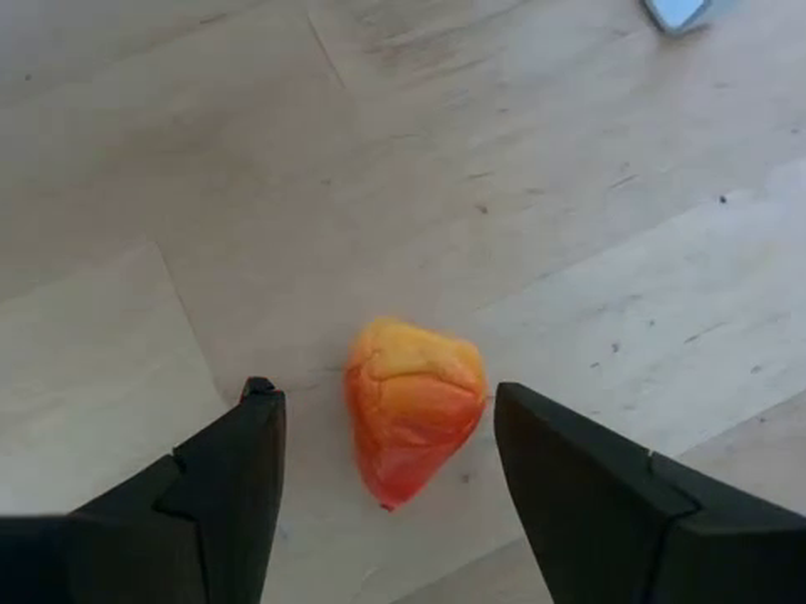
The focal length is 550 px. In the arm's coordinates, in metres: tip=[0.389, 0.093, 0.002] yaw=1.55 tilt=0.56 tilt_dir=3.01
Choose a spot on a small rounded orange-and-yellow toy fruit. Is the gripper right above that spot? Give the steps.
Small rounded orange-and-yellow toy fruit: at (413, 369)
Spot straight below the gripper: (388, 402)
Gap right in the picture ≈ 0.004 m
Gap up in the picture ≈ 0.006 m
Picture right, in the arm's axes = (cos(yaw), sin(yaw)) = (cos(1.55), sin(1.55)) = (0.021, 1.000)
Picture up, in the arm's axes = (-sin(yaw), cos(yaw)) = (-1.000, 0.021)
Move = gap right * picture right + gap up * picture up = 0.004 * (0.021, 1.000) + 0.006 * (-1.000, 0.021) = (-0.006, 0.004) m
New position = tip + move = (0.389, 0.093) + (-0.006, 0.004) = (0.383, 0.097) m
Length of the move = sqrt((-0.006)^2 + 0.004^2) = 0.007 m
Lined up (within 0.02 m)? 0.007 < 0.02, so yes
